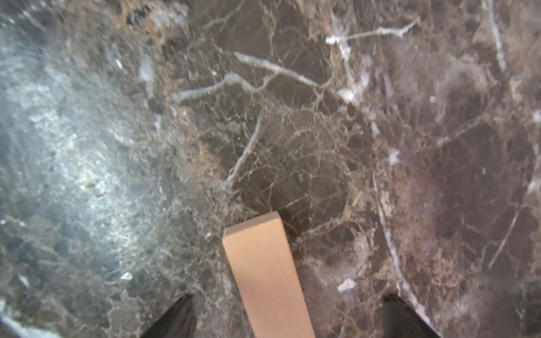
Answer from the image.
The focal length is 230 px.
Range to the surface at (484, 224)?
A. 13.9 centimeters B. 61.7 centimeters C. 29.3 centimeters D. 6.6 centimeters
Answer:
A
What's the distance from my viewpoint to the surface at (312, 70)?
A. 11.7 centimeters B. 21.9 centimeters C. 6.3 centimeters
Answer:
A
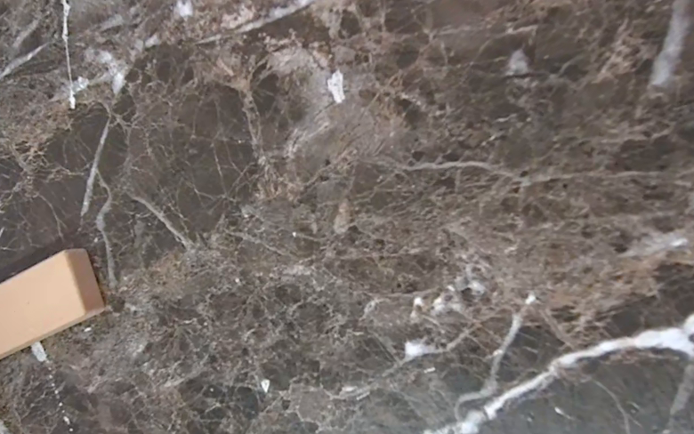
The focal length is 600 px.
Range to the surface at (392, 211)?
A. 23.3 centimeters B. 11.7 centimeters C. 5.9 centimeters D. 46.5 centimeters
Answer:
A
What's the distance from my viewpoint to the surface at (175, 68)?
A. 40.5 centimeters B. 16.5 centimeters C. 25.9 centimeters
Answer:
C
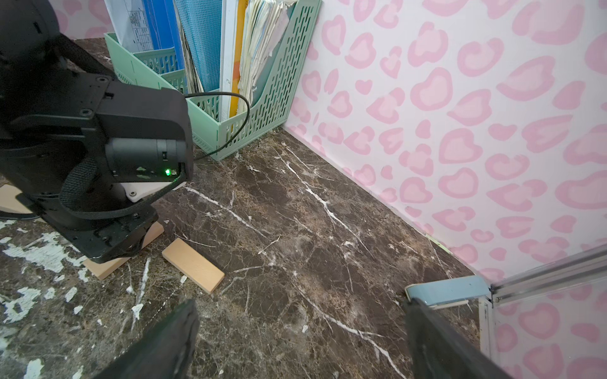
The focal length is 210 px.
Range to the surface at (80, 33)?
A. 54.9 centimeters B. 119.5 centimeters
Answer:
A
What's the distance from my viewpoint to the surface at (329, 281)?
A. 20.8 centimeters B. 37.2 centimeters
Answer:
B
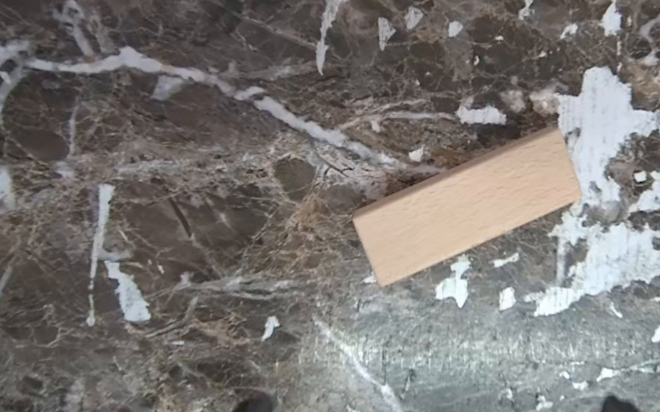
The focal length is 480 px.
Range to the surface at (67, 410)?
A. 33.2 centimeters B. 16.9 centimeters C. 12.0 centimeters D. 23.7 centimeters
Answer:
D
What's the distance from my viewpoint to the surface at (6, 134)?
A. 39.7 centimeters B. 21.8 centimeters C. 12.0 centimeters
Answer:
B
